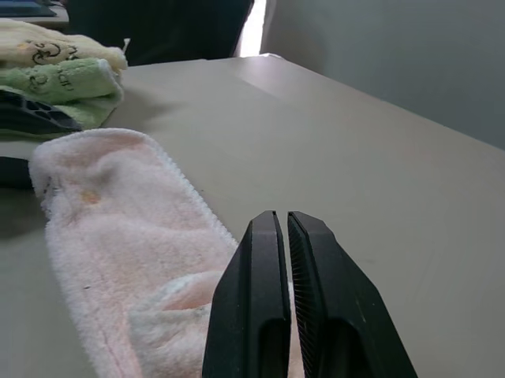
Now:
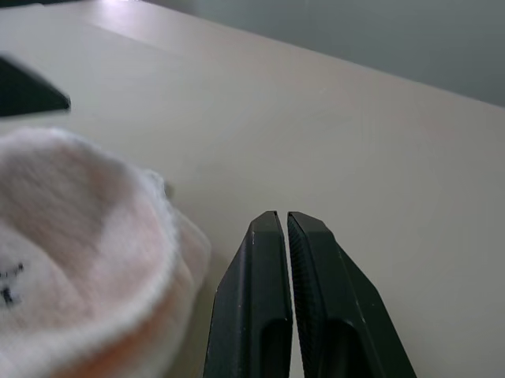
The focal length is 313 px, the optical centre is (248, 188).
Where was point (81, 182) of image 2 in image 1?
hidden
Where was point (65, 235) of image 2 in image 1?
hidden
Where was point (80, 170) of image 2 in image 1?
hidden
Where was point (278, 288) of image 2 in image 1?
on the gripper
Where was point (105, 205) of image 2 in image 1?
hidden
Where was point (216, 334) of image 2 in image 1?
on the gripper
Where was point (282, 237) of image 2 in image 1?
on the gripper
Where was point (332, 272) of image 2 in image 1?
on the gripper
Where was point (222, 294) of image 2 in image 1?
on the gripper
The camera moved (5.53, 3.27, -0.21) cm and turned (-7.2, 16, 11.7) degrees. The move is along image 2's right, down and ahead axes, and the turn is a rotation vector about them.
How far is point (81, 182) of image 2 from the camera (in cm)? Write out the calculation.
Match in image 1: hidden, so can't triangulate
Depth by eye ≈ 15.6 cm
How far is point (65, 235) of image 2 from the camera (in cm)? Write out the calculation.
Match in image 1: hidden, so can't triangulate
Depth by eye ≈ 14.8 cm
